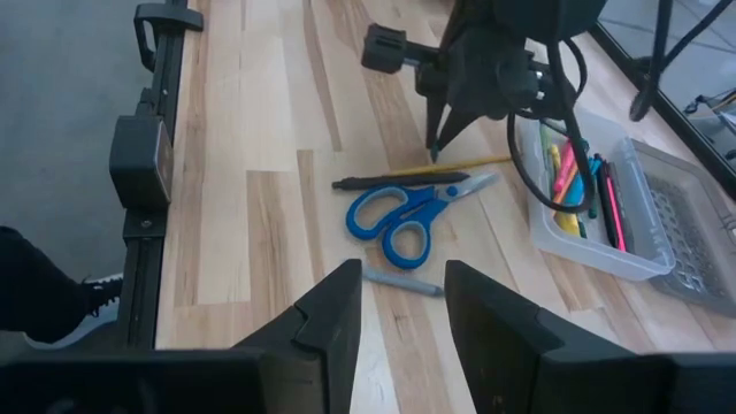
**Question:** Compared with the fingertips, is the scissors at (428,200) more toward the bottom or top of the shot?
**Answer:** top

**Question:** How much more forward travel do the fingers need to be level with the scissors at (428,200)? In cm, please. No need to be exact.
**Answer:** approx. 22cm

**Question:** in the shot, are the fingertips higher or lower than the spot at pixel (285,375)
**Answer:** higher

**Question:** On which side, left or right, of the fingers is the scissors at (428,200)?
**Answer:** right

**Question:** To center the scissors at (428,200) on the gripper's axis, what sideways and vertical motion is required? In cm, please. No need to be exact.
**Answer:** right by 4cm and down by 6cm

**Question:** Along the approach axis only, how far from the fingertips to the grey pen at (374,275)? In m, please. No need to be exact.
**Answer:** approx. 0.15m

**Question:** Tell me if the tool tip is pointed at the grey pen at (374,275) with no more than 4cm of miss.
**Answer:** no

